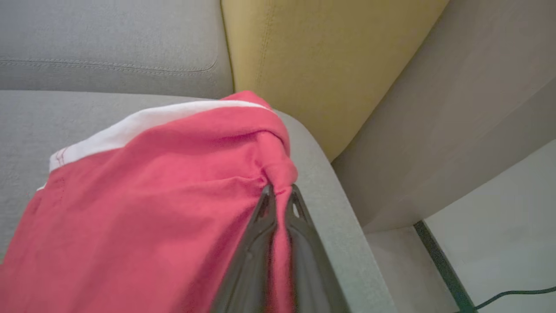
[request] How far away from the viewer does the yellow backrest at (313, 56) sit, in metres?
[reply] about 0.339 metres
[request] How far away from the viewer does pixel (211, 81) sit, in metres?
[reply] about 0.407 metres
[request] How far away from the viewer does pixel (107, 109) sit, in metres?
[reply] about 0.234 metres
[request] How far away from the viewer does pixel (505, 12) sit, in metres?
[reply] about 0.272 metres
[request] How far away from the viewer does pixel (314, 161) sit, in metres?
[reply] about 0.276 metres
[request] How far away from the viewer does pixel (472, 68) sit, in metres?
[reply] about 0.321 metres
